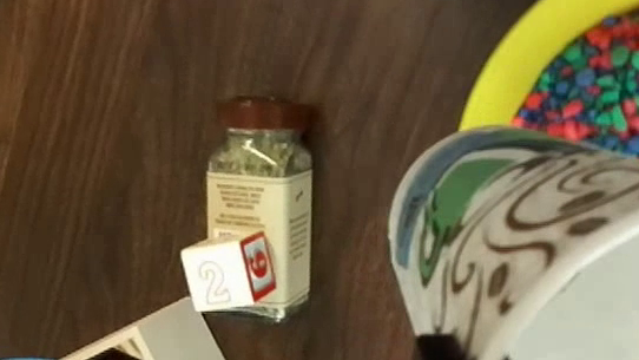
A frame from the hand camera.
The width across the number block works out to 3.9cm.
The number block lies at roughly 39.0cm from the camera.
